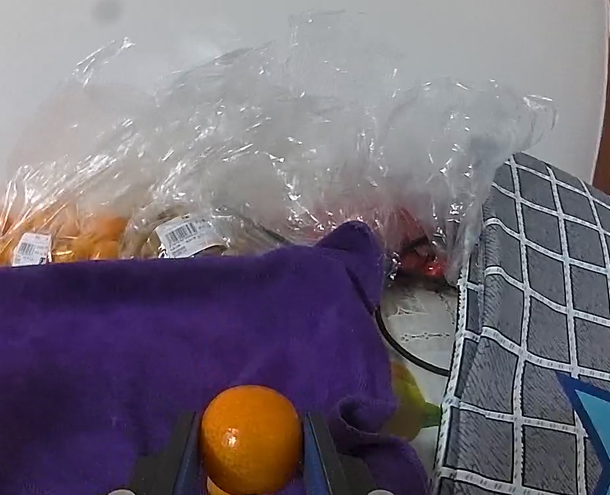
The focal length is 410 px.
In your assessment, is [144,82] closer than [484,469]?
No

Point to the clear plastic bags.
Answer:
(276, 136)

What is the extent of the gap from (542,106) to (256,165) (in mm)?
252

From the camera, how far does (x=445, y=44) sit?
36.7 cm

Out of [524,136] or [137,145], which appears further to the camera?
[137,145]

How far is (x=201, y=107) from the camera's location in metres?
0.340

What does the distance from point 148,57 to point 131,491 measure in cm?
39.4

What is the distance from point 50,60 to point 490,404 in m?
0.486

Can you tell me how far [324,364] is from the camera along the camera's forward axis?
206 mm

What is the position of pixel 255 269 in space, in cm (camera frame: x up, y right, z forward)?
(-1.5, -3.3, 26.9)

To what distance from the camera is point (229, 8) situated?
1.121 feet

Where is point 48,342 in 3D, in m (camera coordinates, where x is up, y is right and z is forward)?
(-0.062, -0.180, 0.238)

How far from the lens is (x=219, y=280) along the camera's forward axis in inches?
10.62

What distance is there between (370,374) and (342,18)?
0.198 metres

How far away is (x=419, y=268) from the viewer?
0.976ft

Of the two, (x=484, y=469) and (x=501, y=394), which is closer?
(x=484, y=469)

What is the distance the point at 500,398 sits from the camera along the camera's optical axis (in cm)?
18.5

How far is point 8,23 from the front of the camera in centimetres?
30.8
